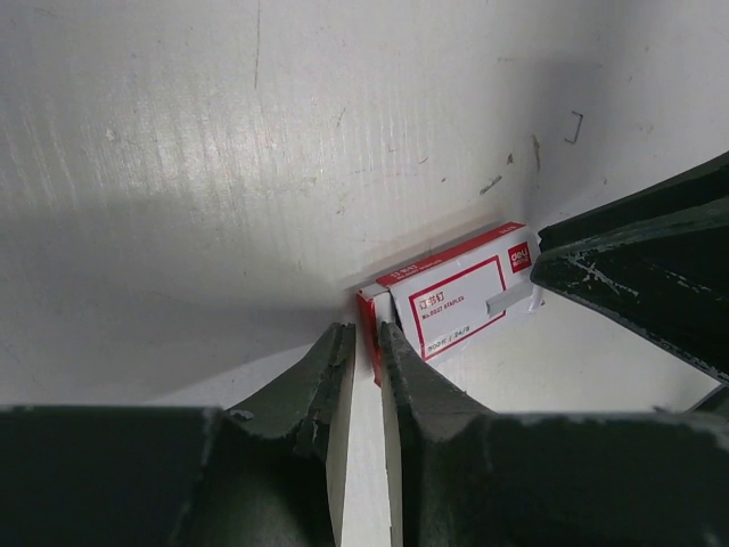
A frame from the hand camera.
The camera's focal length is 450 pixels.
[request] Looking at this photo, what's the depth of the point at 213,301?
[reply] 5.0 inches
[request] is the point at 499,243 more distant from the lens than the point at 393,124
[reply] yes
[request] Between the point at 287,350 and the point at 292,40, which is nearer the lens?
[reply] the point at 292,40
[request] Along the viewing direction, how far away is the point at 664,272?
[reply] 5.7 inches
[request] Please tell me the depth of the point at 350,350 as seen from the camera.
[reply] 5.3 inches
